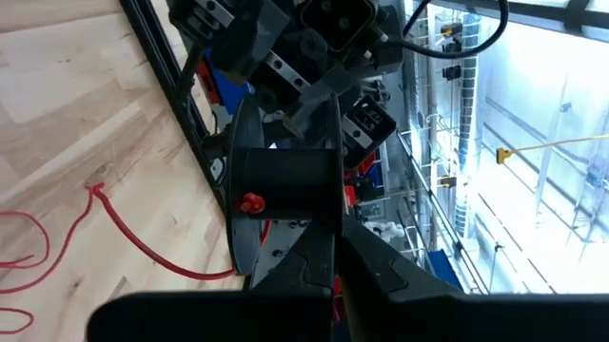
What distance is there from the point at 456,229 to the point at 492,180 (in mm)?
945

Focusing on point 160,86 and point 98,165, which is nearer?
point 98,165

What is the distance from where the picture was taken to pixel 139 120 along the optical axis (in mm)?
525

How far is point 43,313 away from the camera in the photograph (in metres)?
0.31

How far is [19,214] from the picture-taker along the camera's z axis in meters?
0.31

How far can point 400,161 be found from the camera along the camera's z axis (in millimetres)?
4941

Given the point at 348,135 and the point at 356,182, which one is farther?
the point at 356,182

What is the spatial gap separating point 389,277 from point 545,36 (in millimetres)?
4005

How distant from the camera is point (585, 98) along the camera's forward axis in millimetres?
2715

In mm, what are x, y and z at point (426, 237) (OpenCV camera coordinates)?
(1892, 1026, 4811)

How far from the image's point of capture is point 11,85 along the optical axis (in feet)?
1.07

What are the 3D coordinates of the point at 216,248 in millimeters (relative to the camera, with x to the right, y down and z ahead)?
(-209, 177, 717)

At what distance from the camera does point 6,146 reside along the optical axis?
310 millimetres

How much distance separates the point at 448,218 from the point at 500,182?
971mm

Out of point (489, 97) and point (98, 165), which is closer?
point (98, 165)

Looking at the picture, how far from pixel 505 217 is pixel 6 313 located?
4.92 meters

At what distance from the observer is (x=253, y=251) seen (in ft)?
0.41

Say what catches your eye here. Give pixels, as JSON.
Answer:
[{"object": "cord", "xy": [133, 237]}]
